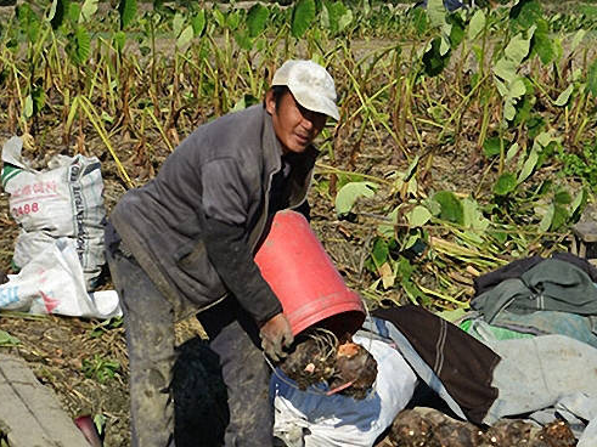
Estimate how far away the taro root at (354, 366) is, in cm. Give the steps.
Opposite edges: (354, 341), (354, 398)
Physical size ≈ 20.6 cm
Apparent size = 398 - 341 = 57 px
Focal length ≈ 1090 px
Depth = focal length * physical size / apparent size = 1090 * 20.6 / 57 = 393.9 cm
